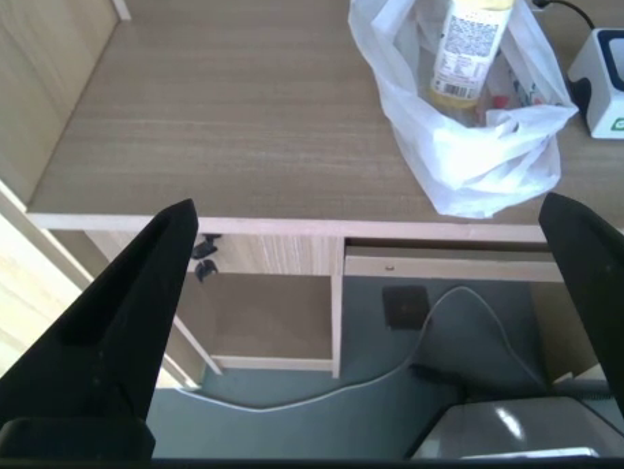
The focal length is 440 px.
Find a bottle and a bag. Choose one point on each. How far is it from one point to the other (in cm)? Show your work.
Bottle: pixel (463, 56), depth ~ 43.9 cm
Bag: pixel (486, 167), depth ~ 36.2 cm
Offset across the image ~ 12.2 cm
Depth offset = 43.9 - 36.2 = 7.7 cm
Straight-line distance = sqrt(offset across the image**2 + depth offset**2) = sqrt(12.2**2 + 7.7**2) = 14.4 cm
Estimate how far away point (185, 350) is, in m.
0.879
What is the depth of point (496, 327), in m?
1.047
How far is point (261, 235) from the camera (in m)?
0.452
